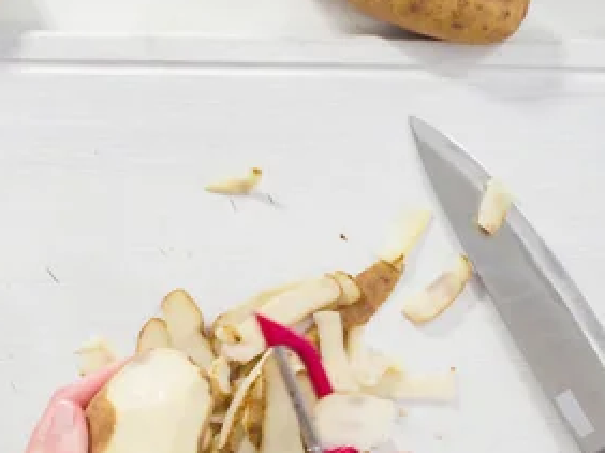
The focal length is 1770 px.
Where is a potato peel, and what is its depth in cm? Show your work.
Position in the image: (284, 314)
Opposite edges: (222, 353), (335, 280)
Apparent size = sqrt((335 - 222)^2 + (353 - 280)^2) = 135 px
True size ≈ 7.2 cm
Distance = focal length * true size / apparent size = 1770 * 7.2 / 135 = 94.4 cm
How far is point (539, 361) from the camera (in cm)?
95.0
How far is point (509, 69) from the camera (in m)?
0.956
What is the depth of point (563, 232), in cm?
96.2
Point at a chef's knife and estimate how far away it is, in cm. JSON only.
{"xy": [573, 381], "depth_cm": 94.6}
